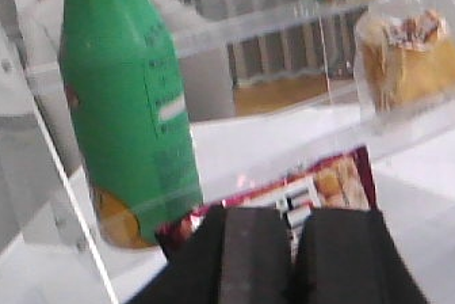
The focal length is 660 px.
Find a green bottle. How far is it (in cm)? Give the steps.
Location: (119, 60)
Opposite edges: (61, 70), (172, 44)
Size in the image = √((172 − 61)² + (70 − 44)²) = 114 px
Physical size ≈ 6.2 cm
Depth = focal length × physical size / size in the image = 660 × 6.2 / 114 = 35.9 cm
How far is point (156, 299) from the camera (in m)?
0.09
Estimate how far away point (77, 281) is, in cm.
57.1
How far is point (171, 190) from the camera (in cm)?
38.6
